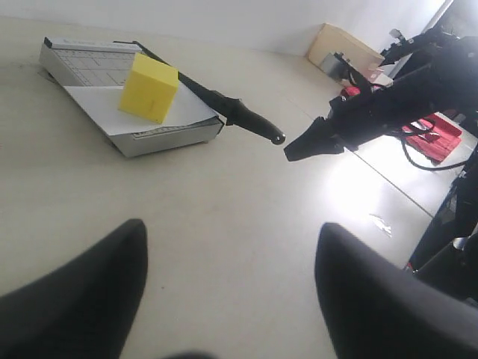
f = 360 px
To be level with the bright yellow matte cube, the gripper must still advance 0.357 meters.
To be level with the paper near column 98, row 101, the gripper must still advance 0.363 meters.
To be in line with the bright yellow matte cube, the fingertips should slide 0.097 meters left.
The left/right displacement of the paper relative to the tool tip is 0.168 meters left.
